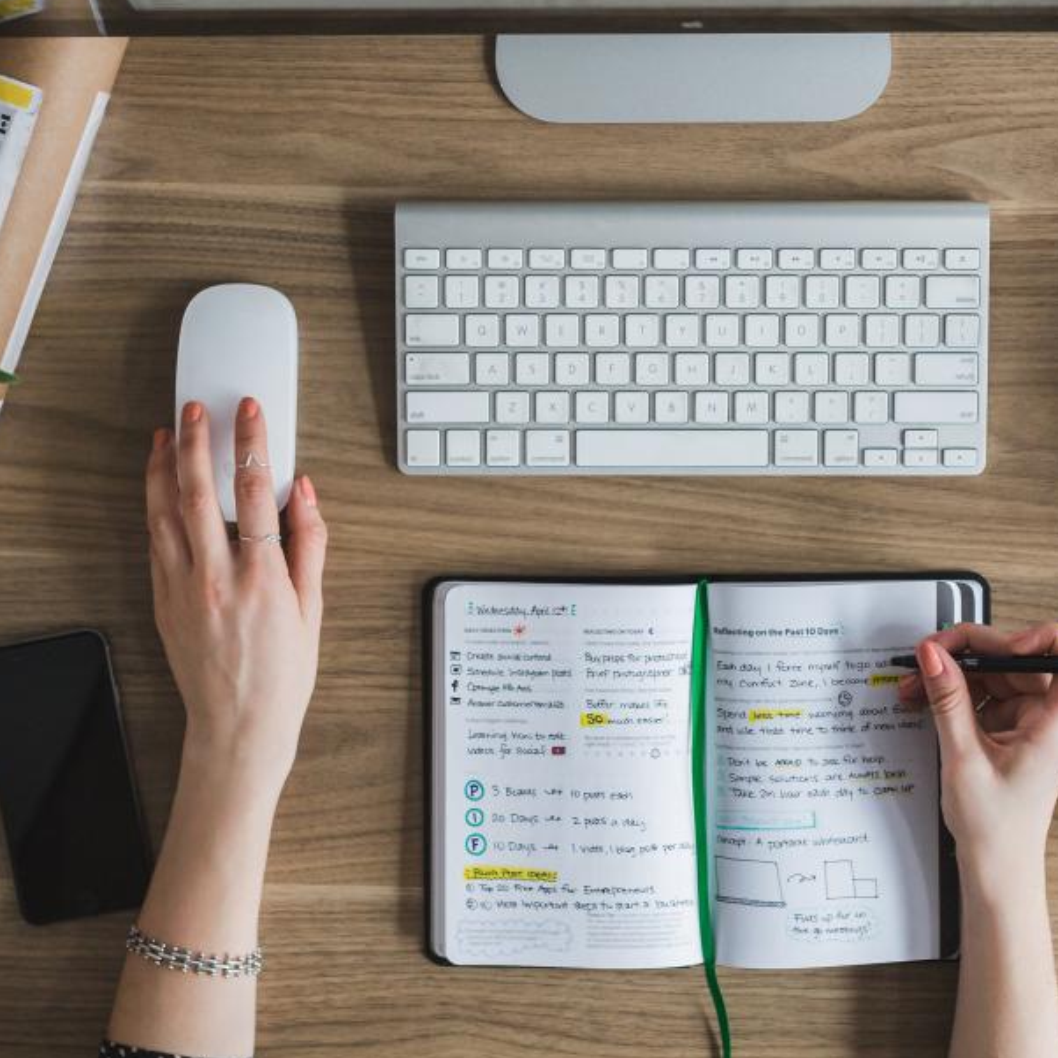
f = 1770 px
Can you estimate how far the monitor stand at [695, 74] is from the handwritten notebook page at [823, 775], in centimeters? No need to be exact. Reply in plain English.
The monitor stand at [695, 74] lies at a distance from the handwritten notebook page at [823, 775] of about 34cm.
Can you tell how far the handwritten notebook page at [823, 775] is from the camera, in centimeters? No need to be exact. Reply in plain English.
The handwritten notebook page at [823, 775] sits 85cm from the camera.
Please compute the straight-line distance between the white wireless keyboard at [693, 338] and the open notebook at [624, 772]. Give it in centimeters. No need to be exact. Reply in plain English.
Between the white wireless keyboard at [693, 338] and the open notebook at [624, 772], the distance is 21cm.
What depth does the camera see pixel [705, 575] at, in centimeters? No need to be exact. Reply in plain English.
Pixel [705, 575] lies at roughly 86cm from the camera.
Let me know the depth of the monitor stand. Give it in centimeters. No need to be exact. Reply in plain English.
The depth of the monitor stand is 84cm.
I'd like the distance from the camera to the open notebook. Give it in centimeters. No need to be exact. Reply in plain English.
In camera coordinates, the open notebook has a depth of 85cm.
